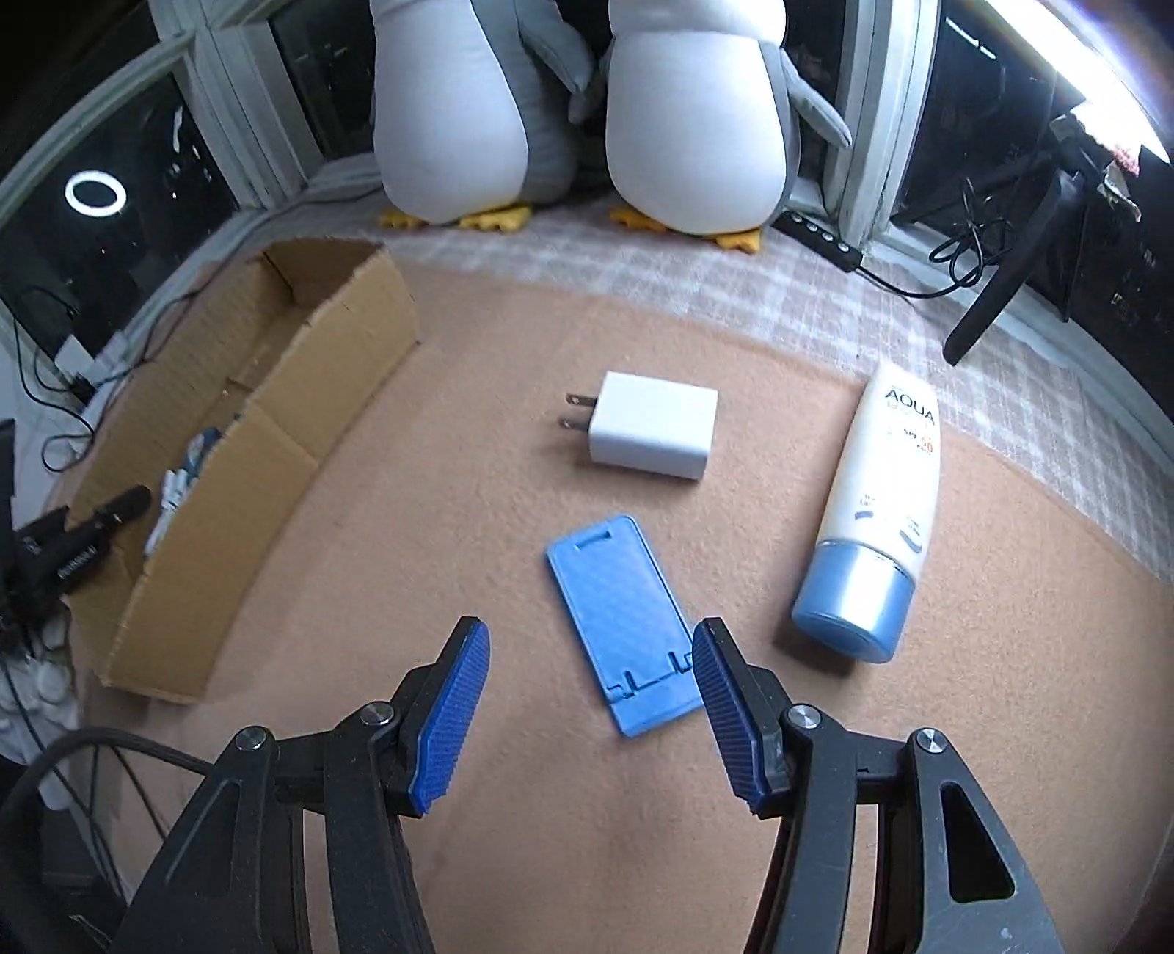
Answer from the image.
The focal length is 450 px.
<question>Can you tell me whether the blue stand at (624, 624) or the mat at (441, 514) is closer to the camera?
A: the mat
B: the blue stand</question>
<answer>B</answer>
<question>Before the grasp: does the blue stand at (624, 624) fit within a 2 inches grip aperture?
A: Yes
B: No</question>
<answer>A</answer>
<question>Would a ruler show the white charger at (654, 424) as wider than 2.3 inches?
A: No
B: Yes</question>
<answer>A</answer>
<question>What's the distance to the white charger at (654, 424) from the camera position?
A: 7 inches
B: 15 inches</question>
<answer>A</answer>
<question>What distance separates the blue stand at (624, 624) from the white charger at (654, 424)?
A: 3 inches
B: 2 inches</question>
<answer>A</answer>
